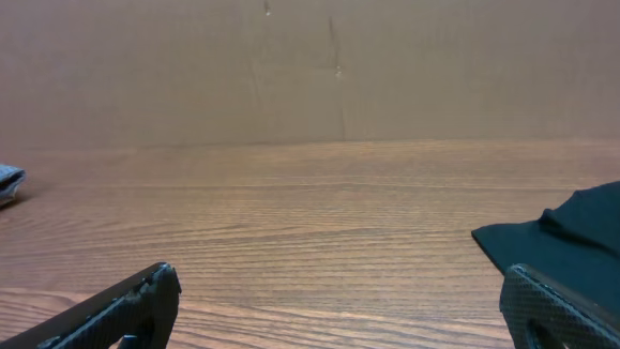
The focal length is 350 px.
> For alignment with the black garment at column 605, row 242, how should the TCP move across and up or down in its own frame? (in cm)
right: 25.9, down: 14.7
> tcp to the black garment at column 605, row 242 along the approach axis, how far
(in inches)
7.9
